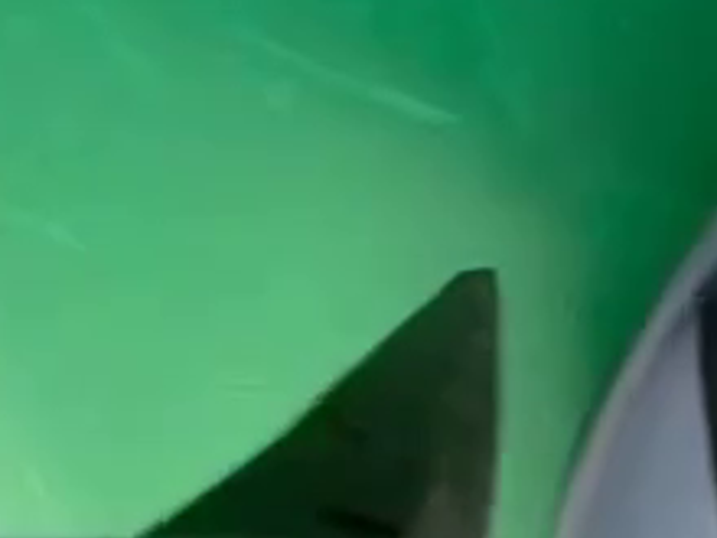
Query: How far away from the viewer does the point at (702, 454) sit? In centimeters, please. Digits only.
Result: 11.3
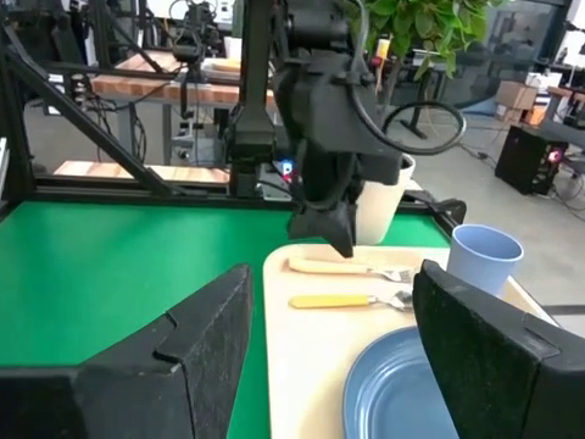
Query: How far away from the viewer does the point at (239, 117) sit? In centimeters, please. Digits only.
Result: 61.5
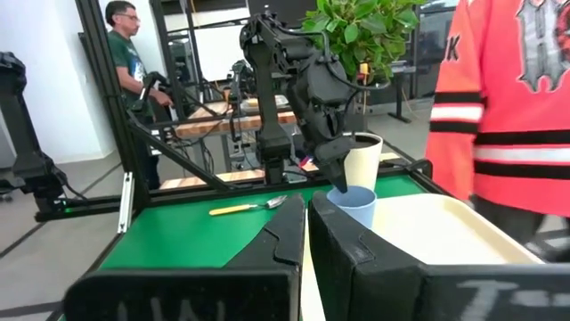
Query: How far away from the viewer does the point at (311, 89) sit? In centimeters, please. Digits only.
Result: 41.4
